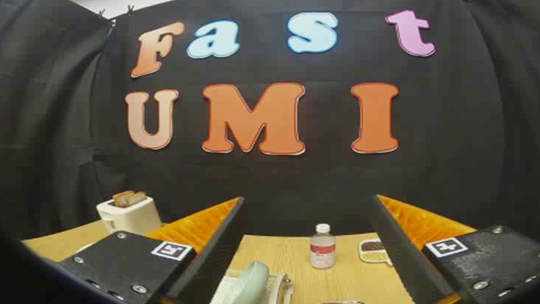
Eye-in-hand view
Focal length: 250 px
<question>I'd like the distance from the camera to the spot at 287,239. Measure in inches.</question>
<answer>Its depth is about 25.3 in.</answer>
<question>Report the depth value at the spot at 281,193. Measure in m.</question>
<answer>It's about 0.694 m away.</answer>
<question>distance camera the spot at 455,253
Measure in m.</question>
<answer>0.064 m, roughly.</answer>
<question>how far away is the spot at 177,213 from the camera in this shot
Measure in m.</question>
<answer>Around 0.775 m.</answer>
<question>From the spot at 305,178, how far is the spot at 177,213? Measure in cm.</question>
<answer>Around 44.2 cm, point to point.</answer>
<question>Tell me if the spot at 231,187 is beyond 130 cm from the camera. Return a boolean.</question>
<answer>False</answer>
